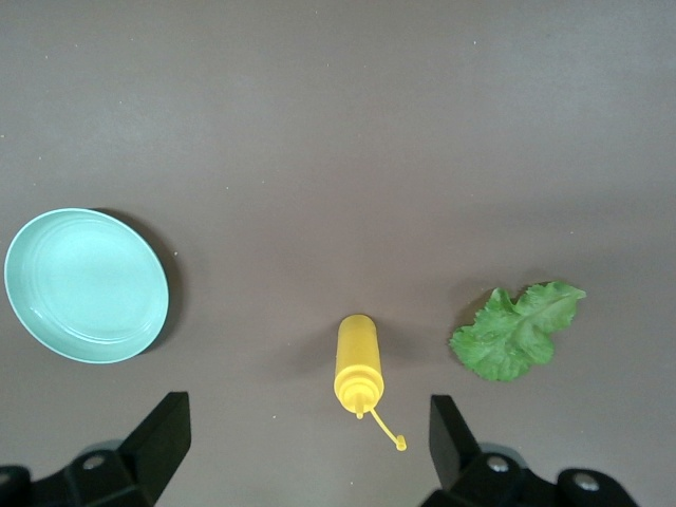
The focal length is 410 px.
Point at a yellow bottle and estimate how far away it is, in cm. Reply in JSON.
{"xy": [357, 385], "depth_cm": 37.4}
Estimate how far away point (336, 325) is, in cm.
51.9
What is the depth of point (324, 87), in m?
0.446
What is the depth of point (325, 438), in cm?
56.3
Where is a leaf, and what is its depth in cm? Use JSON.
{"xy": [508, 338], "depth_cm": 50.7}
